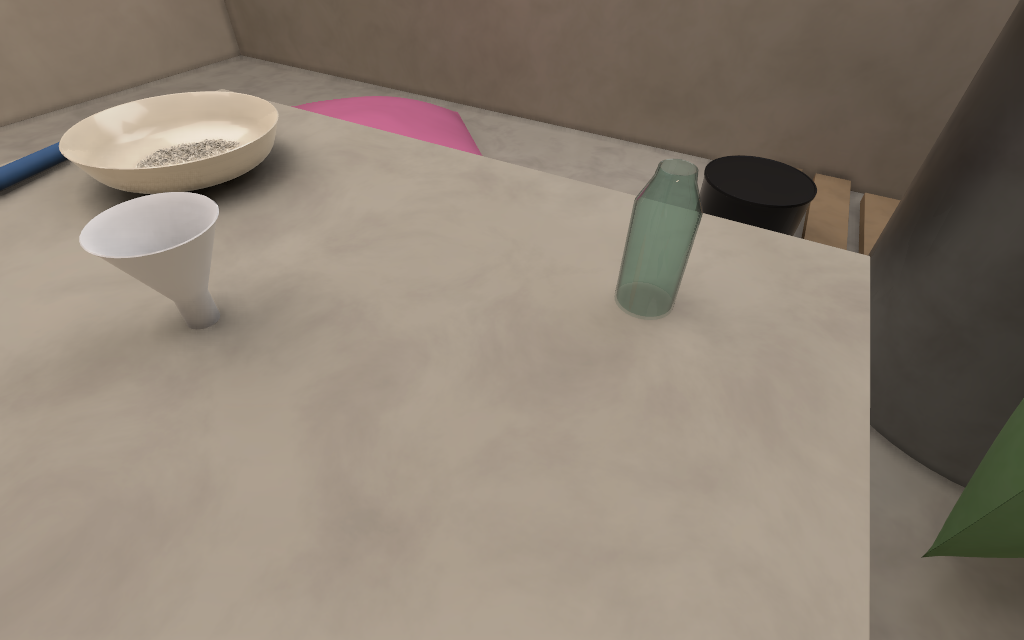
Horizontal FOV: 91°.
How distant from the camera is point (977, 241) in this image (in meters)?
0.901

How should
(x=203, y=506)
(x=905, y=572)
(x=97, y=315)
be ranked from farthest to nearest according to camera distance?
(x=905, y=572) → (x=97, y=315) → (x=203, y=506)

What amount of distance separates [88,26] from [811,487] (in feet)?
11.437

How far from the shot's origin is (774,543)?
14.56 inches

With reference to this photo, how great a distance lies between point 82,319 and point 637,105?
219.5 centimetres

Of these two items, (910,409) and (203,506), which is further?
(910,409)

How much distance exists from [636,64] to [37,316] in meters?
2.188

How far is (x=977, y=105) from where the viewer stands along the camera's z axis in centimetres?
91.6

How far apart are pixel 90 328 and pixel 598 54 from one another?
2.182 m

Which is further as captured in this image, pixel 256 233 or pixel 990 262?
pixel 990 262

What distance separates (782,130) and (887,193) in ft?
1.553

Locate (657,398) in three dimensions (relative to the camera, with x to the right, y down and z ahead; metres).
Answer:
(0.135, 0.073, 0.467)

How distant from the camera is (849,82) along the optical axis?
1.832m

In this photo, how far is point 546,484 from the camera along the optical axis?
1.314ft

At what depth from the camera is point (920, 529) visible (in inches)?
39.42

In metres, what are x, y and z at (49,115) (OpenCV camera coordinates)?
(-2.227, -0.985, 2.425)

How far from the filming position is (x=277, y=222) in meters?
0.673

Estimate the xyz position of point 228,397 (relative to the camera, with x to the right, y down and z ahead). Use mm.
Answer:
(-257, 70, 457)

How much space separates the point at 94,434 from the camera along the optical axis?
0.425 m

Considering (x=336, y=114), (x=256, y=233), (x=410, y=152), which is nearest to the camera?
(x=256, y=233)

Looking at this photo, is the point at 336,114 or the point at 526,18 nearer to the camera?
the point at 336,114

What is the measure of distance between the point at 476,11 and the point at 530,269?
219.4 cm

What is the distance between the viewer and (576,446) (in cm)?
42.7
